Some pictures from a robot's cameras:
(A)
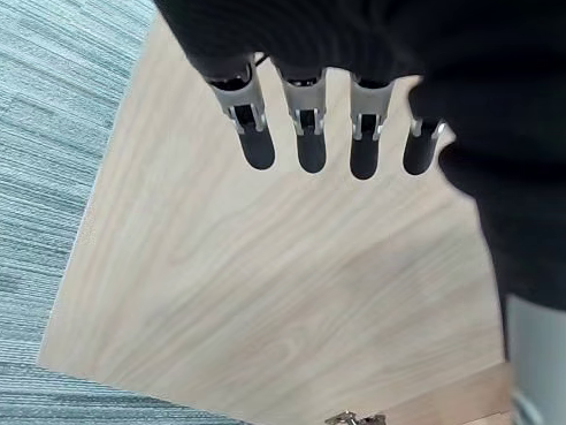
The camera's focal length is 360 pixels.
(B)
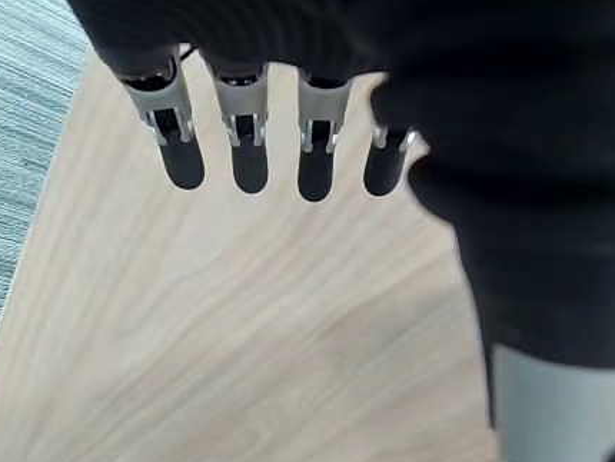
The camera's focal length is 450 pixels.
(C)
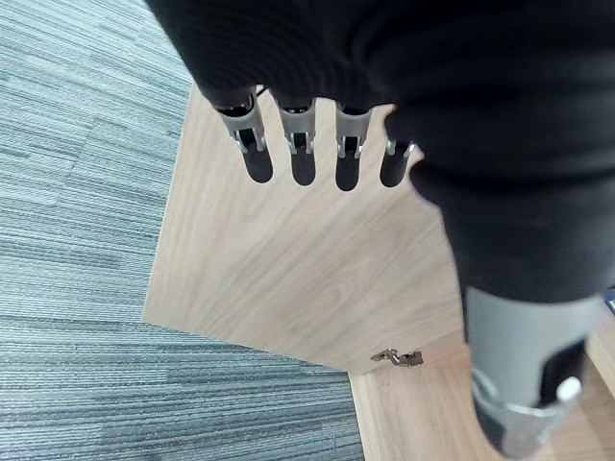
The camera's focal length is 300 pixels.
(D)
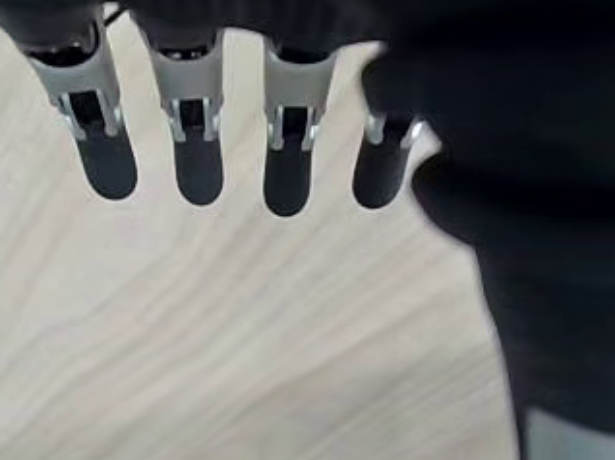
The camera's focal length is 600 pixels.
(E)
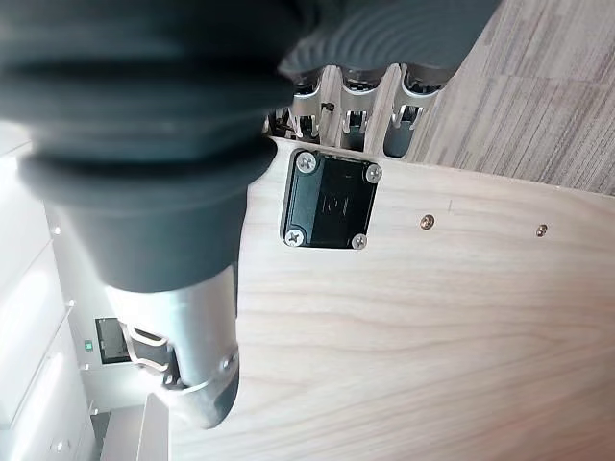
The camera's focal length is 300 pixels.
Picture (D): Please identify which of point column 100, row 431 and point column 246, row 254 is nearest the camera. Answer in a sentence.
Point column 100, row 431 and point column 246, row 254 differ in depth, and the closer of them is point column 246, row 254.
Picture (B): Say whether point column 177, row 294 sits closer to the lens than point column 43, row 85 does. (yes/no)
yes
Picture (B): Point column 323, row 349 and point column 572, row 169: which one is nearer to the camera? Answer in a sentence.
Of point column 323, row 349 and point column 572, row 169, the shallower in depth is point column 572, row 169.
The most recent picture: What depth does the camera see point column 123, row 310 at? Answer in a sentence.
The distance from the camera to point column 123, row 310 is 7.3 centimetres.
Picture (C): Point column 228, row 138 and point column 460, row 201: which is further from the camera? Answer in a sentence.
Measured from the camera, the farther of point column 228, row 138 and point column 460, row 201 is point column 228, row 138.
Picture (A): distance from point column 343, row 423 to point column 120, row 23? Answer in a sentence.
Point column 343, row 423 and point column 120, row 23 sit about 111.1 centimetres from each other.
